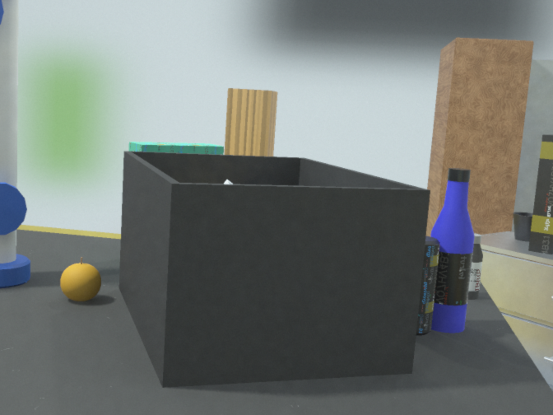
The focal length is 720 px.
Between the bottle at <453, 255> and the spot at pixel <479, 66>, the one that comes first in depth is the bottle at <453, 255>.
Between the spot at pixel <234, 311> and the spot at pixel <498, 277>, the one that comes first in depth is the spot at pixel <234, 311>.
Between the spot at pixel <253, 341> and the spot at pixel <442, 294>, the one that comes first in depth is the spot at pixel <253, 341>.
Between the spot at pixel <147, 240> and the spot at pixel <126, 213>, the one that comes first in depth is the spot at pixel <147, 240>.
